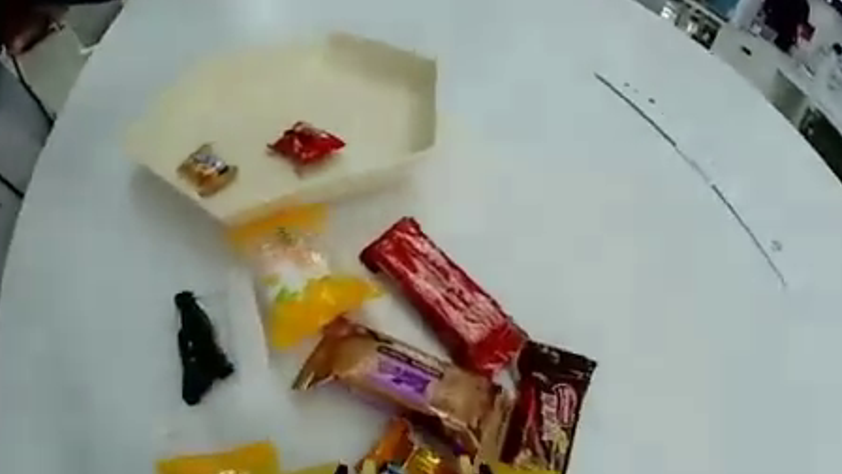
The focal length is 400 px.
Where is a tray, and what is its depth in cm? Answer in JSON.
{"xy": [367, 91], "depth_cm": 27.3}
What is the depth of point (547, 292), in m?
0.20
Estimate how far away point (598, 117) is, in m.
0.30
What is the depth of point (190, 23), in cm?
37.7
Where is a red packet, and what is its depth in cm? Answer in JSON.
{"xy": [483, 339], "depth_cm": 16.9}
